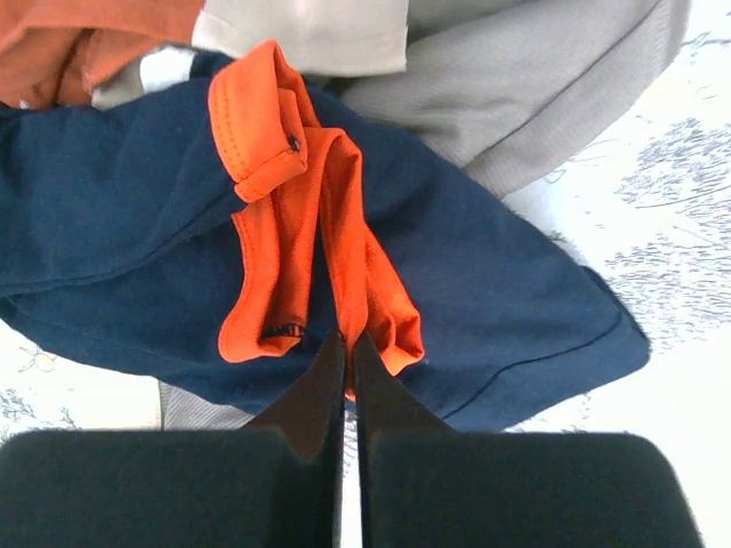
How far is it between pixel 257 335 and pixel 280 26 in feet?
0.339

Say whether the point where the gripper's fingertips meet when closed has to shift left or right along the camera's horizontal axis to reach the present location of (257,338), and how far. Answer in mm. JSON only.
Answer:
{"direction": "left", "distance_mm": 29}

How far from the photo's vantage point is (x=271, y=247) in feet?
0.480

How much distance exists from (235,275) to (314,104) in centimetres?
6.0

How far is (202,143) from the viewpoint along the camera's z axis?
135 mm

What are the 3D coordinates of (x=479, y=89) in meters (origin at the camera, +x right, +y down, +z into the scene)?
(0.037, -0.059, 0.159)

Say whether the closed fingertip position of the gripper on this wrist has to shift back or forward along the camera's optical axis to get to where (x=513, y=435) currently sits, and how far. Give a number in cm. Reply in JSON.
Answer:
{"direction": "back", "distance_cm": 11.5}

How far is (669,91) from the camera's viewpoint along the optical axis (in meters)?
0.180

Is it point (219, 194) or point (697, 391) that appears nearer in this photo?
point (219, 194)

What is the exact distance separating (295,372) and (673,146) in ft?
0.534

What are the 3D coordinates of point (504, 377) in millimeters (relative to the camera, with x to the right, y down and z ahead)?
(54, 41, 193)

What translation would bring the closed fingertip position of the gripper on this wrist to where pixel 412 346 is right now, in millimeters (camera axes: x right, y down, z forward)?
(21, 5, 26)

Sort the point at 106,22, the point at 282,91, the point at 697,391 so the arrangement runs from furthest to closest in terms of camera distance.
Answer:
the point at 697,391, the point at 106,22, the point at 282,91

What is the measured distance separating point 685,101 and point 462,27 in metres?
0.090

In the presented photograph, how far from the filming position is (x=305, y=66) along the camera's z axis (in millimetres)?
164

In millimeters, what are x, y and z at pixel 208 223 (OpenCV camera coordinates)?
(-46, -15, 142)

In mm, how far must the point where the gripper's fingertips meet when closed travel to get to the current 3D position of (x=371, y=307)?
16

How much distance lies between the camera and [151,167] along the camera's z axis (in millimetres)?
149

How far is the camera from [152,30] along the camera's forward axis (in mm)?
165

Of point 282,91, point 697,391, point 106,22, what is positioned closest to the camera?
point 282,91

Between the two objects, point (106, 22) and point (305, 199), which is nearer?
point (305, 199)

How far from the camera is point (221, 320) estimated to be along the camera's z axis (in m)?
0.165

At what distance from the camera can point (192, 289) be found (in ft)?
0.536

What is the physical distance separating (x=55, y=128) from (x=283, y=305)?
11.2 centimetres

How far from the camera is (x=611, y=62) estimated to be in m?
0.152

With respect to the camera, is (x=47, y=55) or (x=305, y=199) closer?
(x=305, y=199)

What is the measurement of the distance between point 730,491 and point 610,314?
0.348 feet
